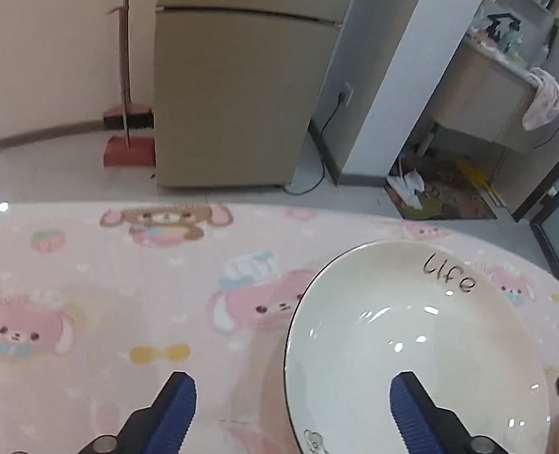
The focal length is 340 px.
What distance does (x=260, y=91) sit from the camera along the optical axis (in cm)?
99.5

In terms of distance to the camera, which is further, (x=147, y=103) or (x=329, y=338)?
(x=147, y=103)

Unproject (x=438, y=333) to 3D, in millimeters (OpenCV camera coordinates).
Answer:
(118, 76, 221)

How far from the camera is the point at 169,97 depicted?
3.084 feet

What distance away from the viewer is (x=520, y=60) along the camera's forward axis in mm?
1366

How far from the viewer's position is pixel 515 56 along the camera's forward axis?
1372 mm

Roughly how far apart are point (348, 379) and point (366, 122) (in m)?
1.232

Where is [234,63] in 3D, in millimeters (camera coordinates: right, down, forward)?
(-130, -481, 898)

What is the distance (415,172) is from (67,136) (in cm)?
178.7

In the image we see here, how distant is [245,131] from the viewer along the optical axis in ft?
3.632

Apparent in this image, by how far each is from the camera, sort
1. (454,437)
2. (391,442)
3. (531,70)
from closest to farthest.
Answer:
(454,437) < (391,442) < (531,70)

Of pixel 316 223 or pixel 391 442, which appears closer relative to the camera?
pixel 391 442

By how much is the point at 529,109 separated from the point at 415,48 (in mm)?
702

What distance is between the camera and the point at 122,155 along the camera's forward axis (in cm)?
126.3

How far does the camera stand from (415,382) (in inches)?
3.62

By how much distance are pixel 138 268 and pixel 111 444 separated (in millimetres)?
155

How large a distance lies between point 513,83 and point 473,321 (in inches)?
55.28

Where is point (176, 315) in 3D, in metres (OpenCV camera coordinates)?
(-0.062, 0.051, 0.191)

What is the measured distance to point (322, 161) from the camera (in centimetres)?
158.5

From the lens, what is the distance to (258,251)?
237 millimetres

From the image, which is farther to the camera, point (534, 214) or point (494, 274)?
point (534, 214)

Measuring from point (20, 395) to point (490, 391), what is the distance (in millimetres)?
318

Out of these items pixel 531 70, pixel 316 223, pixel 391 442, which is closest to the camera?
pixel 391 442
